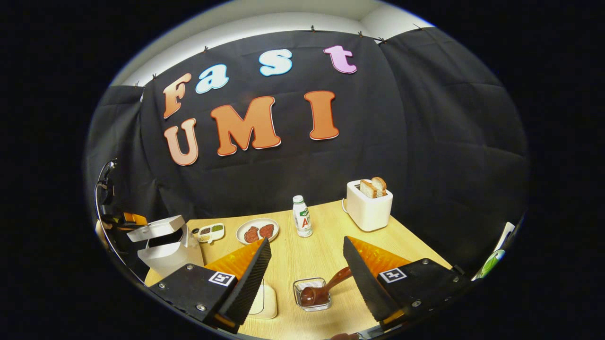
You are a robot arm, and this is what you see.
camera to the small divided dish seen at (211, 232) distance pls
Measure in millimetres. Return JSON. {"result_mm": 630}
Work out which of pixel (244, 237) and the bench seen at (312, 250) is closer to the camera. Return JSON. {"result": "bench seen at (312, 250)"}
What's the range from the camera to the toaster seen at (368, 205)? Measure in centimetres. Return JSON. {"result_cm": 47.8}
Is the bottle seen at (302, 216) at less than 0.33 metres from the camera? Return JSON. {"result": false}
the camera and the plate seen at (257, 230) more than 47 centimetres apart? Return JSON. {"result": true}
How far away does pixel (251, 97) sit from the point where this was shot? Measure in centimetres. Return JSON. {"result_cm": 68.7}
